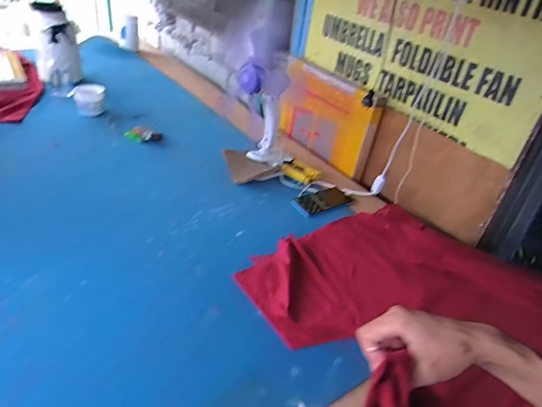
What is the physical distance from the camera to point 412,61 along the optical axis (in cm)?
108.0

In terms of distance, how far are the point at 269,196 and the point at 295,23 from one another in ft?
2.334

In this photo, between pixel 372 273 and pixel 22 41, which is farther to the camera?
pixel 22 41

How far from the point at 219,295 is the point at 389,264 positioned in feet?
1.204

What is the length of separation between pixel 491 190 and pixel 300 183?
1.547 ft

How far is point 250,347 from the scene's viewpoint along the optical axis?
2.340 ft

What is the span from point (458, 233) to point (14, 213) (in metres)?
1.080

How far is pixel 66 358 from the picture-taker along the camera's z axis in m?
0.661

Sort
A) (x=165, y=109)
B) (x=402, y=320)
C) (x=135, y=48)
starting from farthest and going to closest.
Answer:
(x=135, y=48), (x=165, y=109), (x=402, y=320)

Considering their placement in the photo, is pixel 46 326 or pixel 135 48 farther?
pixel 135 48

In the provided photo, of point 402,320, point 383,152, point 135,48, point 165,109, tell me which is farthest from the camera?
point 135,48

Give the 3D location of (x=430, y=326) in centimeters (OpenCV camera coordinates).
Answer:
(15.8, 12.1, 41.5)

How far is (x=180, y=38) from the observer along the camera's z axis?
6.975 ft

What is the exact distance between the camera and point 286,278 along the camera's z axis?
783mm

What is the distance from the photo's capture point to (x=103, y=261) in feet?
2.748

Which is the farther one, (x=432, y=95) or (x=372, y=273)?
(x=432, y=95)

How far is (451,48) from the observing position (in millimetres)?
983

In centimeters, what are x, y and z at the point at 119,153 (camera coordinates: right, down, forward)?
(-42.3, -13.9, 116.3)

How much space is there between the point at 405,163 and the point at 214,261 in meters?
0.574

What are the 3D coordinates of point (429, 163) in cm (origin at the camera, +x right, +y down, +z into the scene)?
(41.0, -10.3, 108.7)

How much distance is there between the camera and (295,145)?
4.428 feet

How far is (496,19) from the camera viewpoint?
2.977 ft

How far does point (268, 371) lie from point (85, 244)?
465 millimetres
